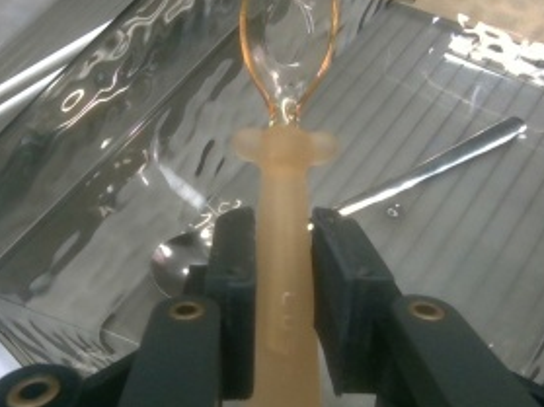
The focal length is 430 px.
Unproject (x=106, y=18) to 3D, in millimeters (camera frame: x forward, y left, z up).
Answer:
(276, 110, 123)

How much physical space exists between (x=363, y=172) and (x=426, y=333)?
0.150 m

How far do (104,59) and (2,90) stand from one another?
12.9 cm

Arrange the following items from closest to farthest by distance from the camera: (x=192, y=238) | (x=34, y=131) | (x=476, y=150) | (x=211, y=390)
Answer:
(x=211, y=390), (x=34, y=131), (x=192, y=238), (x=476, y=150)

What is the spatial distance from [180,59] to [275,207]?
147 mm

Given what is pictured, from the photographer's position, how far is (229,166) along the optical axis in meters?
0.205

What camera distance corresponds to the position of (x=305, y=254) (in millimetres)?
89

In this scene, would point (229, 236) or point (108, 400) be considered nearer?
point (108, 400)

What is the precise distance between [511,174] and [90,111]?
19.0 centimetres

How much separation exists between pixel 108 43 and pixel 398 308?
0.487 ft

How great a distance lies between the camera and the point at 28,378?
0.191 ft

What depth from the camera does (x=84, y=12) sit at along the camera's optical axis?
28.1 centimetres

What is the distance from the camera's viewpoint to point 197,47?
21.3 cm

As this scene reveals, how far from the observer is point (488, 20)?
0.240 meters

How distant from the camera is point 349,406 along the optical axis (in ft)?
0.539

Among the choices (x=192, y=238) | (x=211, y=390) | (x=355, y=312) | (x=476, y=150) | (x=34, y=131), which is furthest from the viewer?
(x=476, y=150)

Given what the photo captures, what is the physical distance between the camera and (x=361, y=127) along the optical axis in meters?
0.221

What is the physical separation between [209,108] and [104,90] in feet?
0.150

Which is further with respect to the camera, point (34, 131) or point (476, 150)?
point (476, 150)

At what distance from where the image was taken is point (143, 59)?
0.599 ft

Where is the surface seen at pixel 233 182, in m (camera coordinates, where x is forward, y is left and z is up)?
(0.212, 0.020, 0.011)

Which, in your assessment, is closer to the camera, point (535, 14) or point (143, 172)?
point (143, 172)

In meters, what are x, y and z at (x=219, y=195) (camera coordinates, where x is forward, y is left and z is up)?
(0.209, 0.026, 0.004)
